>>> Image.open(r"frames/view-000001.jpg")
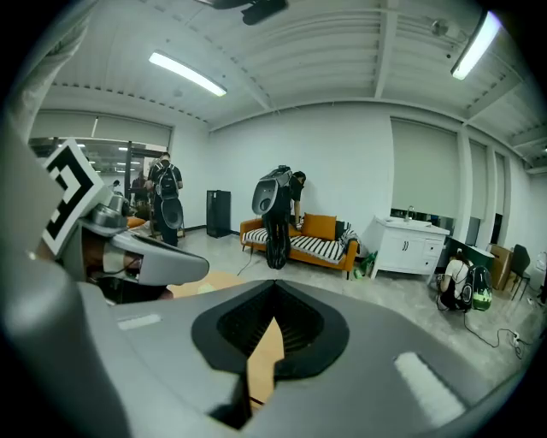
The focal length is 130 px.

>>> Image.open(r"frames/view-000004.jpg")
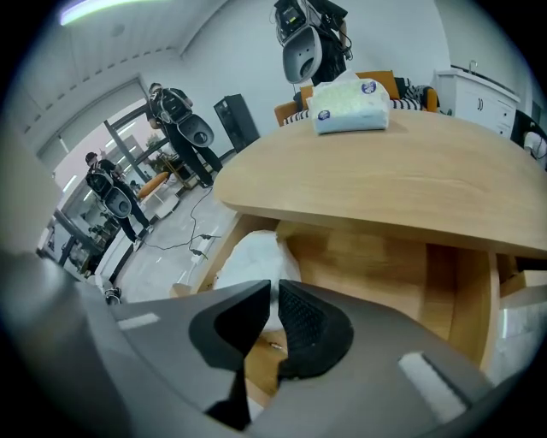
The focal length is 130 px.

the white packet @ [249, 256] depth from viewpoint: 0.4 ft
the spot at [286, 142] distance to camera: 0.8 ft
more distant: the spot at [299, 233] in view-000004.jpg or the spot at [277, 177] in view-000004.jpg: the spot at [299, 233] in view-000004.jpg
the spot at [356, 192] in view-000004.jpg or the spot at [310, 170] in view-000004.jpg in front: the spot at [356, 192] in view-000004.jpg
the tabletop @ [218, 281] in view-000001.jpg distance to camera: 2.3 ft
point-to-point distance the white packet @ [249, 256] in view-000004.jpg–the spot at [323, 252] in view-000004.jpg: 0.4 ft
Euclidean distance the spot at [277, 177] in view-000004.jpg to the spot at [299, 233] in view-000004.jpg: 0.4 ft
